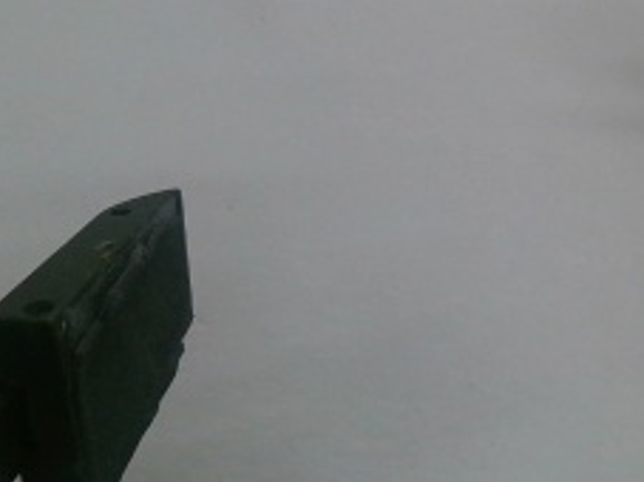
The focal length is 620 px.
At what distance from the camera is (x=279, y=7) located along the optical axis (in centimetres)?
24.9

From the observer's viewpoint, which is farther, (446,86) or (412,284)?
(446,86)

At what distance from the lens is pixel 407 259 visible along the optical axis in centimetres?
18.5

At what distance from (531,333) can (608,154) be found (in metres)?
0.109

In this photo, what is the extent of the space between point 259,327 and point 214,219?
3.6 centimetres

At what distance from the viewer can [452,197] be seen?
8.15 inches

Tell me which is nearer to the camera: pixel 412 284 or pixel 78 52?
pixel 412 284

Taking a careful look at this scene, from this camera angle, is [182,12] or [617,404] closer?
[617,404]

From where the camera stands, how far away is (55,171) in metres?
0.172

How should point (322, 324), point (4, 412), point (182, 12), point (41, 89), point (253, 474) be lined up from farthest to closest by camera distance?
point (182, 12) → point (41, 89) → point (322, 324) → point (253, 474) → point (4, 412)

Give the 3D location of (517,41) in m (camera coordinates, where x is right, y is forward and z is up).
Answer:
(0.094, 0.286, 0.096)

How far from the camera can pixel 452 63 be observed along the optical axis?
10.18 inches

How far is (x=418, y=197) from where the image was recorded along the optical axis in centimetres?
20.3

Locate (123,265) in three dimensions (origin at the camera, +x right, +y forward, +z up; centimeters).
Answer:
(-2.3, 7.5, -0.3)

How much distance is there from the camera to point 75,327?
0.065 metres

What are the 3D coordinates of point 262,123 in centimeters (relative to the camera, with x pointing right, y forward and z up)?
(-1.9, 20.5, 3.9)

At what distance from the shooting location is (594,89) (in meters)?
0.277

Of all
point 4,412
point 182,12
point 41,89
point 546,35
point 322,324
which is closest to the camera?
point 4,412

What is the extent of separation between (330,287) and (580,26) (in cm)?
23.2

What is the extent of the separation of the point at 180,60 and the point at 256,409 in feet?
0.414

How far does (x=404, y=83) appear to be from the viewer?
240 mm

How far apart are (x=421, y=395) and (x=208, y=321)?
0.187ft

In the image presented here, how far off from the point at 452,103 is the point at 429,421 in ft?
0.442
